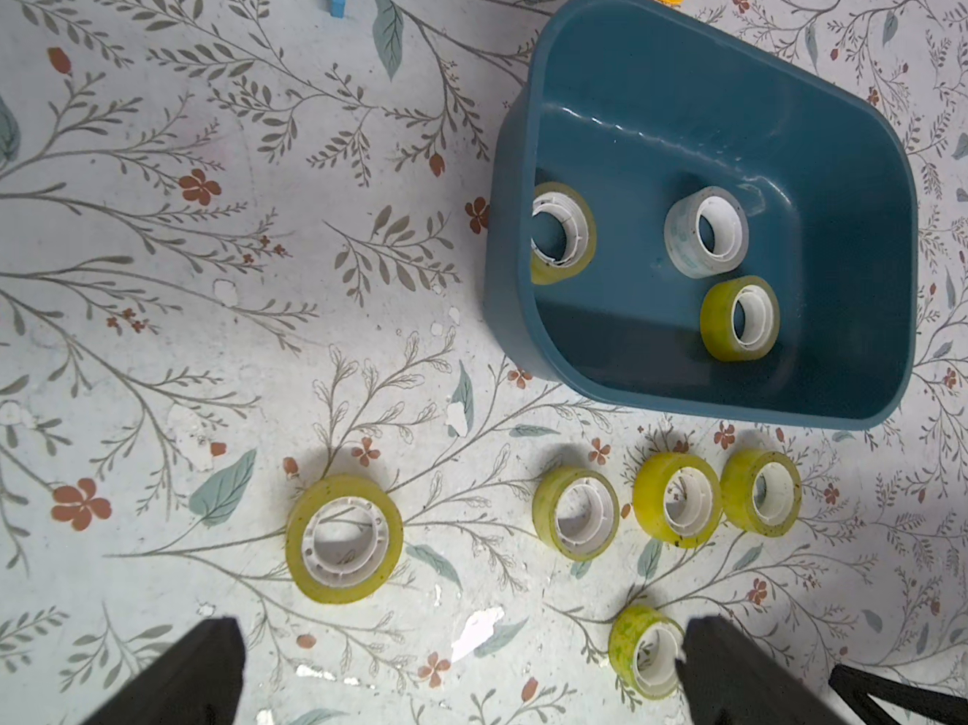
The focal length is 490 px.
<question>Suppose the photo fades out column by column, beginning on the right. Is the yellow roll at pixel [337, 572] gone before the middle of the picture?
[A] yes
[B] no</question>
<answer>[B]</answer>
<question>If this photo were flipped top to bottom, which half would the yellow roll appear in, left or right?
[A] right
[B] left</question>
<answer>[B]</answer>
